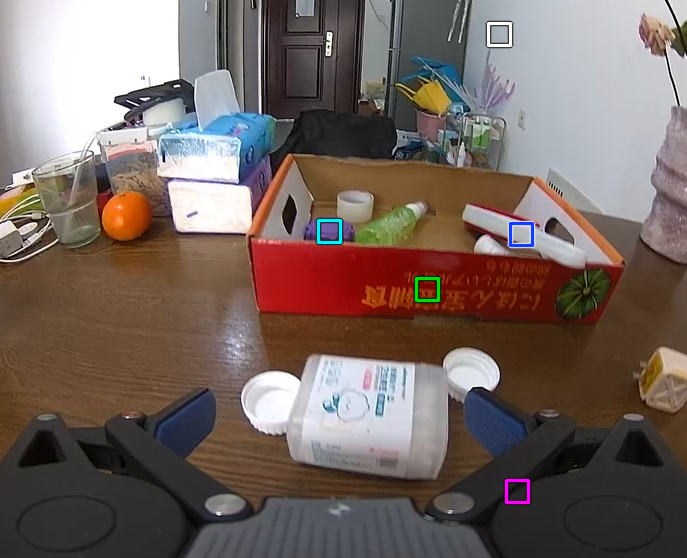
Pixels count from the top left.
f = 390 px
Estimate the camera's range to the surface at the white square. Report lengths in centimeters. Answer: Around 182.3 cm.
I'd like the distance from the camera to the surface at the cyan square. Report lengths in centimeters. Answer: About 40.8 cm.
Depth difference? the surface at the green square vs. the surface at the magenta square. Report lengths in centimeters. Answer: Looks like 24.4 cm.
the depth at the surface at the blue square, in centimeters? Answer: The depth is 32.8 cm.
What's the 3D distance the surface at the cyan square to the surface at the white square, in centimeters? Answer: Close to 218.6 cm.
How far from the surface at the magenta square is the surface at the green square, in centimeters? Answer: Best guess: 24.9 cm.
